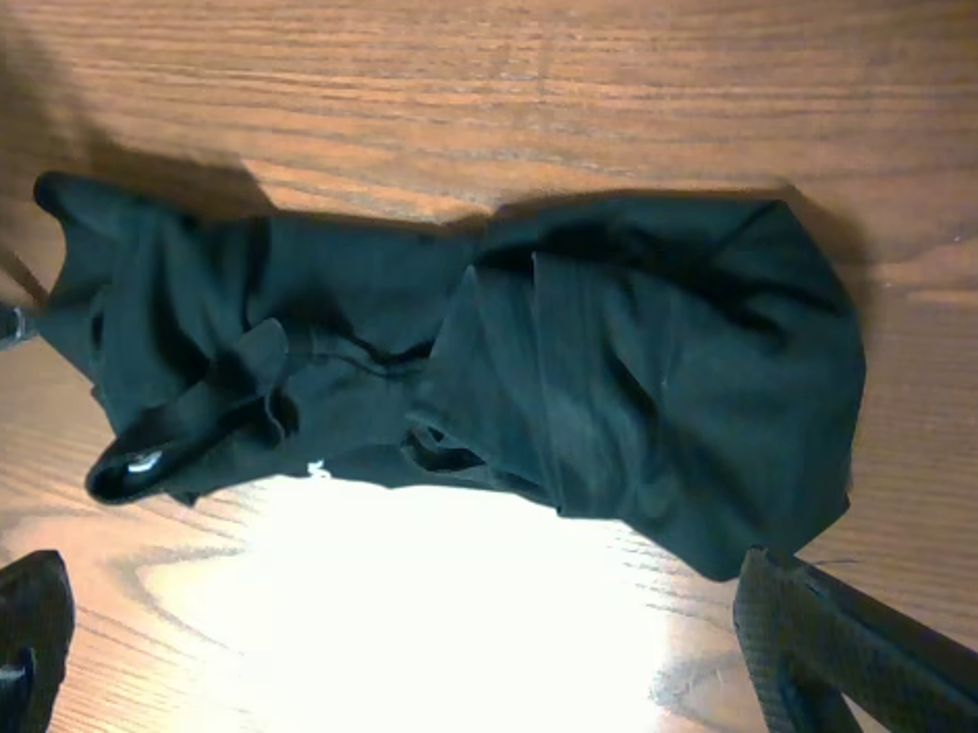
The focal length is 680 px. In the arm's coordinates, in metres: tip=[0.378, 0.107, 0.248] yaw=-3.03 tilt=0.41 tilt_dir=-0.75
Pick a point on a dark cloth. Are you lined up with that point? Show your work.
Dark cloth: pixel (592, 360)
Going straight down, the gripper lands at: (534, 380)
Error right in the image ≈ 0.024 m
Error up in the image ≈ 0.010 m
Image right, in the arm's axes = (cos(yaw), sin(yaw)) = (cos(-3.03), sin(-3.03)) = (-0.994, -0.111)
Image up, in the arm's axes = (-sin(yaw), cos(yaw)) = (0.111, -0.994)
Move = error right · image right + error up · image up = 0.024 · (-0.994, -0.111) + 0.010 · (0.111, -0.994) = (-0.023, -0.013) m
New position = tip + move = (0.378, 0.107) + (-0.023, -0.013) = (0.355, 0.094) m
Length of the move = √((-0.023)² + (-0.013)²) = 0.026 m
Lined up (within 0.02 m)? 0.026 ≥ 0.02, so no
